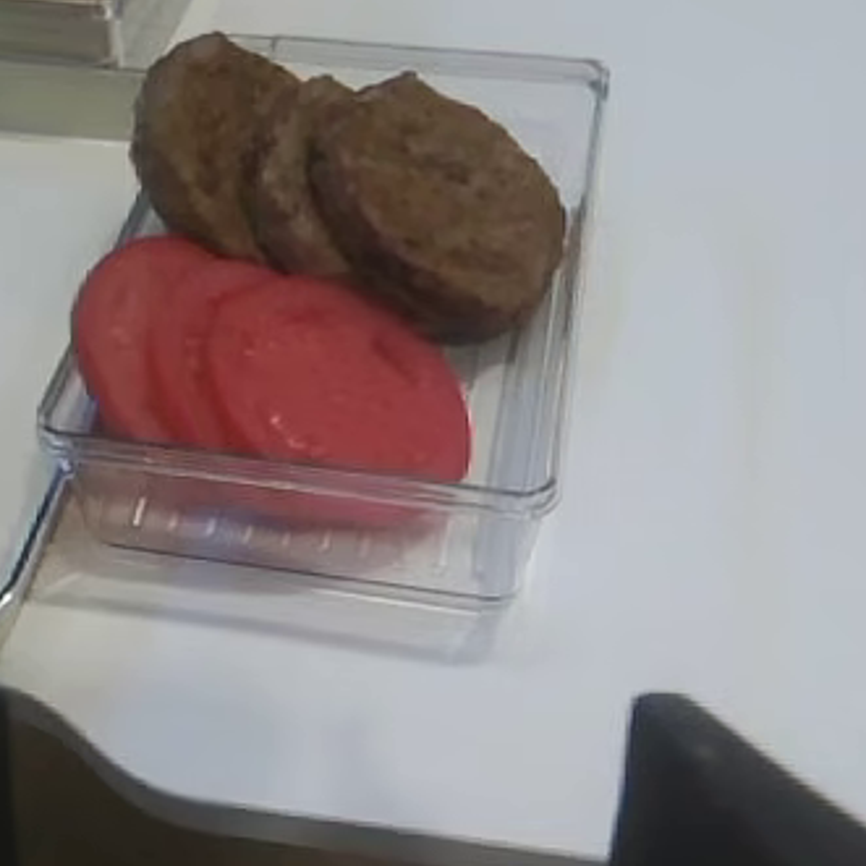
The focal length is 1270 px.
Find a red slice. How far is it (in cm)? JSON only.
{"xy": [124, 294], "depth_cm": 34.9}
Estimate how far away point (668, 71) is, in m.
0.507
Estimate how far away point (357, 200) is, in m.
0.372
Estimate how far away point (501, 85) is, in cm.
42.2
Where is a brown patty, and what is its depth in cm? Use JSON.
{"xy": [446, 215], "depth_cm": 39.1}
